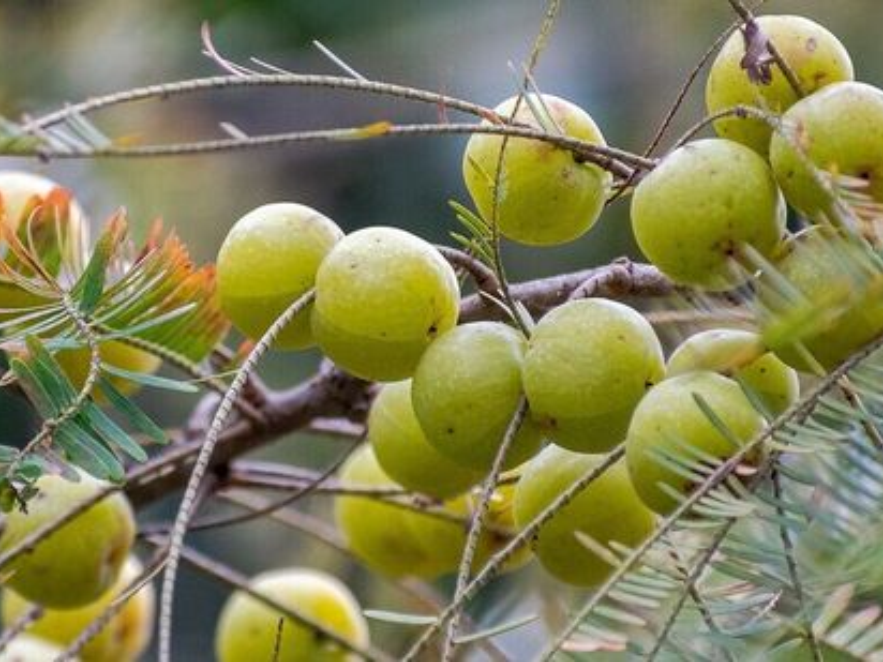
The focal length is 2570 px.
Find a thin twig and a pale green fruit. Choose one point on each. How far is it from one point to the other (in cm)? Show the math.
Thin twig: pixel (481, 521), depth ≈ 47.2 cm
Pale green fruit: pixel (708, 213), depth ≈ 48.5 cm
Offset across the image ≈ 7.1 cm
Depth offset = 48.5 − 47.2 = 1.3 cm
Distance = √(offset across the image² + depth offset²) = √(7.1² + 1.3²) = 7.2 cm
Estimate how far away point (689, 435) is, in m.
0.47
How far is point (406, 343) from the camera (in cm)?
51.2
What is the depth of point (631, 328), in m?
0.50
